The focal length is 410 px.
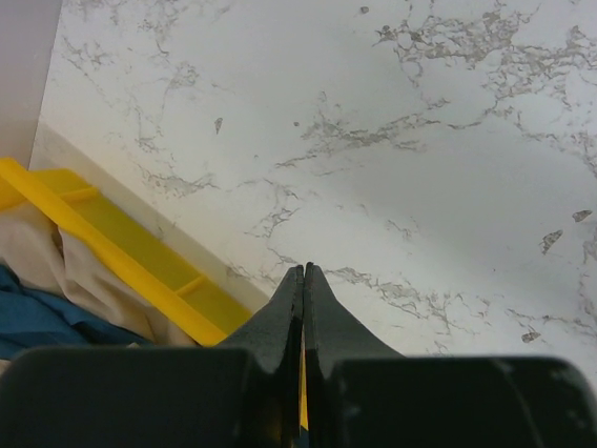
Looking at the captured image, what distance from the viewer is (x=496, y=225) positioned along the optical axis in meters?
0.240

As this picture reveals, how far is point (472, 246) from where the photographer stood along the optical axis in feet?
0.816

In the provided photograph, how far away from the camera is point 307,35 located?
258 millimetres

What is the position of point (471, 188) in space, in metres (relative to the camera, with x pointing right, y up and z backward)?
(0.102, 0.021, -0.241)

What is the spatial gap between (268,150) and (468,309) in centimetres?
17.0

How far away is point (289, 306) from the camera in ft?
0.340

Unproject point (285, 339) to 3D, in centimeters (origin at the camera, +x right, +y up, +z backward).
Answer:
(-0.3, -2.3, -8.4)

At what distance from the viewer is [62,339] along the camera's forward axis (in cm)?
29.5

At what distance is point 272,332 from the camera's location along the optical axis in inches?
3.45

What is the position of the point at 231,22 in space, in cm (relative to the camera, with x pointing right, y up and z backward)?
(-4.5, 13.5, -27.7)

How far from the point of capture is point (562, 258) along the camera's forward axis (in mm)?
230

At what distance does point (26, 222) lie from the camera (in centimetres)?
31.3

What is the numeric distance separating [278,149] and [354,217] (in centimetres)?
7.1

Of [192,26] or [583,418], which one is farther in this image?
[192,26]

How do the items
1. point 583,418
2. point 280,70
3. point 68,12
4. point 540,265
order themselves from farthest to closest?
point 68,12, point 280,70, point 540,265, point 583,418

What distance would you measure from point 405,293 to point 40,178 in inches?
11.69

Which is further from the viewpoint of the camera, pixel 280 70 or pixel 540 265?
pixel 280 70

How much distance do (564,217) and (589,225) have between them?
1.3 centimetres

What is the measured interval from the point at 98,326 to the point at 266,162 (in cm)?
16.6

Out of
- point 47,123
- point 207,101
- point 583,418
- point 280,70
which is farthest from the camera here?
point 47,123

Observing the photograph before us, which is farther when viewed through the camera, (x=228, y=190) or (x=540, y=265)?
(x=228, y=190)

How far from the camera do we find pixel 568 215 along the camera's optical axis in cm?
22.3

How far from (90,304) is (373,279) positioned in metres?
0.201
